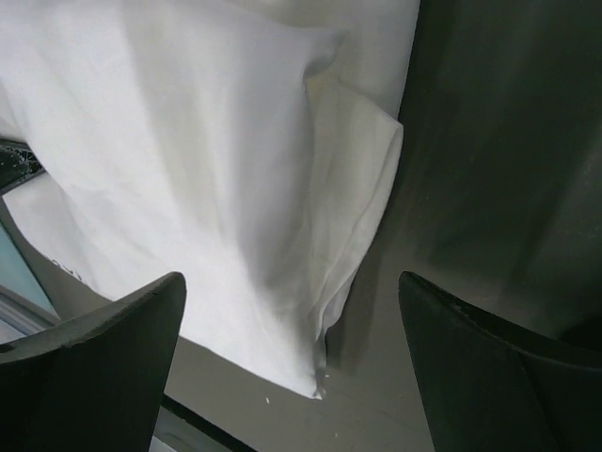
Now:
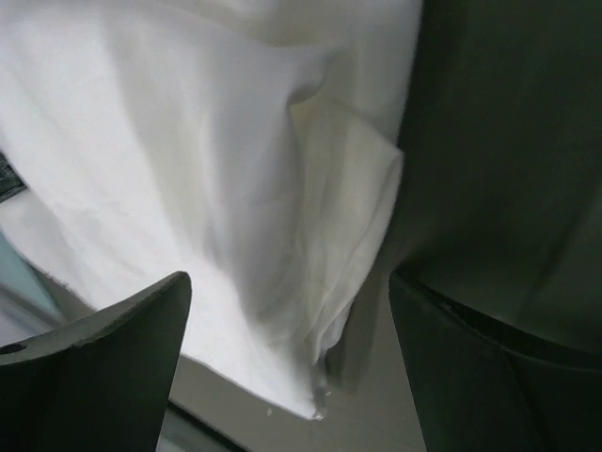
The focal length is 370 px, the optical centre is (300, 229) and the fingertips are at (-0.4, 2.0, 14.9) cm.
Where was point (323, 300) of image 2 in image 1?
[325, 276]
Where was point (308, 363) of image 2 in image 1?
[311, 337]
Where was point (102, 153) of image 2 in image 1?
[116, 134]
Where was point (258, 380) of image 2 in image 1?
[260, 357]
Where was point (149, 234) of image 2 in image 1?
[159, 213]
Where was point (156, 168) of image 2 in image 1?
[170, 147]
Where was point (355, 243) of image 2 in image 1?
[357, 216]
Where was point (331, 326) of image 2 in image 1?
[333, 301]
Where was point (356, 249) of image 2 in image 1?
[359, 221]
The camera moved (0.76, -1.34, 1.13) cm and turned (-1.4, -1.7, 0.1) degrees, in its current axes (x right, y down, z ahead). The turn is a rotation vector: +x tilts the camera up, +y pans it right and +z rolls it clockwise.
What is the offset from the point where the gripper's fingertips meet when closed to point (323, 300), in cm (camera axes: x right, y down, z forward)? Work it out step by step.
Match in image 1: (325, 276)
Lens distortion: small
Corrected for the turn = (325, 276) rotated by (1.4, 1.7, -0.1) degrees = (336, 267)
Shift in y = 267 - 300 = -33 px
Pixels from centre = 267 - 229 = 38 px
Depth = (focal length × move down - pixels from centre × move ahead) / shift = (370 × (-1.34) - 38 × 1.13) / (-33) = (-495.8 - 42.94) / (-33) = -538.74 / (-33) = 16.3 cm
Right of the camera = (x - centre x) × depth / focal length = (323 - 300) × 16.3 / 370 = 1.0 cm
Down from the camera = (y - centre y) × depth / focal length = (300 - 229) × 16.3 / 370 = 3.1 cm
From the fingertips = (right, down, depth) - fingertips = (1.0, 3.1, 16.3) - (-0.4, 2.0, 14.9) = (1.4, 1.1, 1.4) cm
Would the fingertips close on that exact spot? maybe
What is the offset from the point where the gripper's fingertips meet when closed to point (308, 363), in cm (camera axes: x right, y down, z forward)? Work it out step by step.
Match in image 1: (311, 337)
Lens distortion: small
Corrected for the turn = (311, 337) rotated by (1.4, 1.7, -0.1) degrees = (322, 327)
Shift in y = 327 - 363 = -36 px
Pixels from centre = 327 - 229 = 98 px
Depth = (focal length × move down - pixels from centre × move ahead) / shift = (370 × (-1.34) - 98 × 1.13) / (-36) = (-495.8 - 110.74) / (-36) = -606.54 / (-36) = 16.8 cm
Right of the camera = (x - centre x) × depth / focal length = (308 - 300) × 16.8 / 370 = 0.4 cm
Down from the camera = (y - centre y) × depth / focal length = (363 - 229) × 16.8 / 370 = 6.1 cm
From the fingertips = (right, down, depth) - fingertips = (0.4, 6.1, 16.8) - (-0.4, 2.0, 14.9) = (0.8, 4.1, 1.9) cm
Would the fingertips close on that exact spot? no
